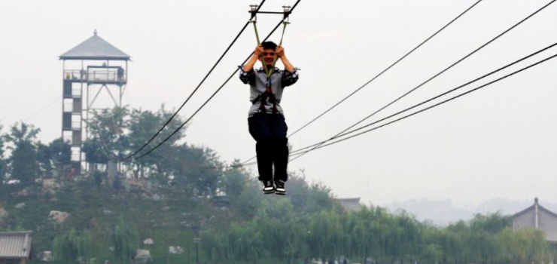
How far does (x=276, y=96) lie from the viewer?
1689 cm

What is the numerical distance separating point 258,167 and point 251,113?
101 cm

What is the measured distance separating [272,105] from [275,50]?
0.91 metres

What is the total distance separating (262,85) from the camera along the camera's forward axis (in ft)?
55.1

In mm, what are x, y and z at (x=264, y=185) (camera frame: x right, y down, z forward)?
(-218, 841, 17672)

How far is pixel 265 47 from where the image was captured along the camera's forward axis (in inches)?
647

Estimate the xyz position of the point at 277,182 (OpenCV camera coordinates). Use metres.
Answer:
(-0.02, 0.79, 17.58)

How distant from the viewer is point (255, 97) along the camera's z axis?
16.9 metres

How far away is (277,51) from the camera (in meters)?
16.4

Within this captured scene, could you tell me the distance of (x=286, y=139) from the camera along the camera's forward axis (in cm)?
1734

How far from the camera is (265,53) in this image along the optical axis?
1645cm

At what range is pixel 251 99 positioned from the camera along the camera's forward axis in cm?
1695

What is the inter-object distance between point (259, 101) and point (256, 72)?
0.45 m

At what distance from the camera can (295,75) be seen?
54.5 ft

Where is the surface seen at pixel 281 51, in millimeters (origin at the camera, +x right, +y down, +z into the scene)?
(38, -1164, 16422)
